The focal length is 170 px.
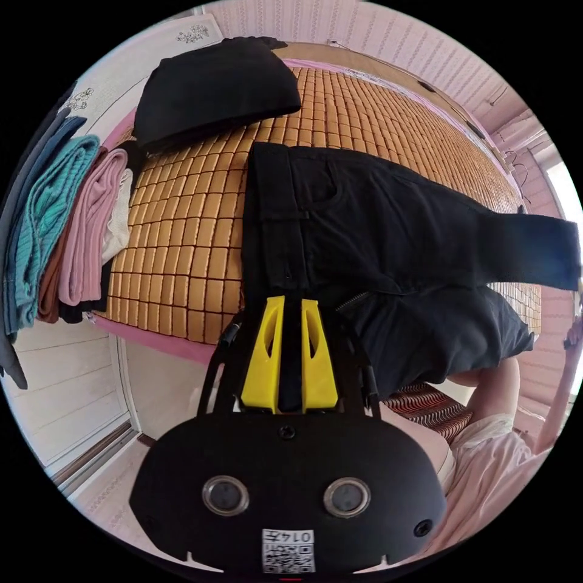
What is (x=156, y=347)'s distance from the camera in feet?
0.69

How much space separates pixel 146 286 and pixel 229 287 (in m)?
0.14

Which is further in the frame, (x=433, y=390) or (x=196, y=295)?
(x=433, y=390)

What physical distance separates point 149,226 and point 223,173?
0.453 feet

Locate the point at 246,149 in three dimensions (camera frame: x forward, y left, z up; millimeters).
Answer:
(200, 73, 229)

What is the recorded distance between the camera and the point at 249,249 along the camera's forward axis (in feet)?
0.61

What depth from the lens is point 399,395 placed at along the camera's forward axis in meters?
0.43

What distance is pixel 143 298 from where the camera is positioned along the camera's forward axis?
0.19 metres

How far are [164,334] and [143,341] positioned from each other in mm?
70

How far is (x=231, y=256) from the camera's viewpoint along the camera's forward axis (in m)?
0.19

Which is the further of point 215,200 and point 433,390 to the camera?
point 433,390

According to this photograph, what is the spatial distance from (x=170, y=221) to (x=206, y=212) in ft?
0.19

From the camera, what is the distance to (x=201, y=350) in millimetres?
199

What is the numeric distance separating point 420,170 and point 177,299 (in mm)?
479

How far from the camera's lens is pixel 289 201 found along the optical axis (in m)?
0.18

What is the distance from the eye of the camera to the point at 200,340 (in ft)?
0.63

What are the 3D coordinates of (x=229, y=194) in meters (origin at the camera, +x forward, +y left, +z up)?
(0.196, 0.085, 0.138)

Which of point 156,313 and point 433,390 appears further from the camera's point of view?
point 433,390

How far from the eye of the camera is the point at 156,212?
192 millimetres

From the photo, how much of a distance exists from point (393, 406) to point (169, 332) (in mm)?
554

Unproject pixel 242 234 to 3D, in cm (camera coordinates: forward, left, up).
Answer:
(19.6, 6.3, 7.7)
